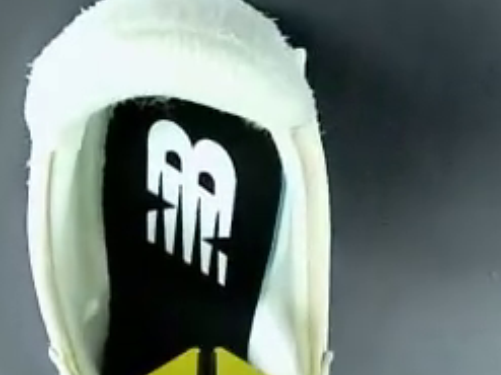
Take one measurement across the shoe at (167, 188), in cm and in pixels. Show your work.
Physical size ~ 7.1 cm
Endpoints: (29, 200), (326, 176)
Apparent size = sqrt((326 - 29)**2 + (200 - 176)**2) = 298 px
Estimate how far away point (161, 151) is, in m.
0.134
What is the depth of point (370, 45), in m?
0.161
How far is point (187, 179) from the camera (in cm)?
13.8
